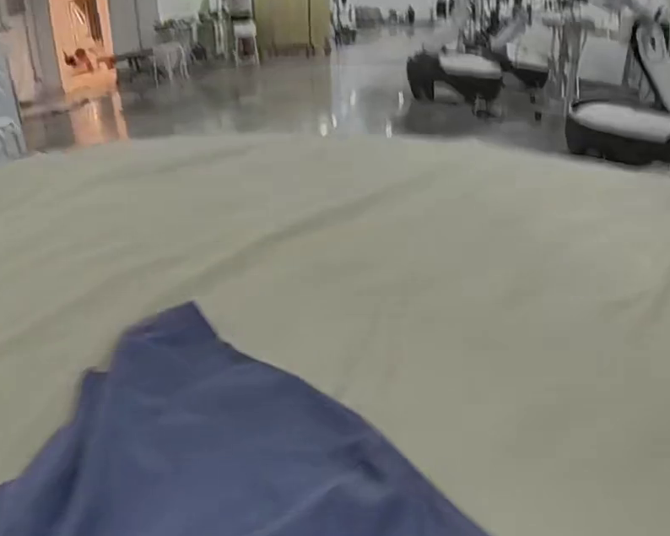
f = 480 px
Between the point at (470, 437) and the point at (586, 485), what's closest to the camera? point at (586, 485)
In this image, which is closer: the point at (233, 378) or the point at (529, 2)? point at (233, 378)
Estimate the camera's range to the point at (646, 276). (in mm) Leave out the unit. 387
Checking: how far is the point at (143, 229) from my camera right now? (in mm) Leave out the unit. 496
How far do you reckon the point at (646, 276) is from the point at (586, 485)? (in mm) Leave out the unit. 267
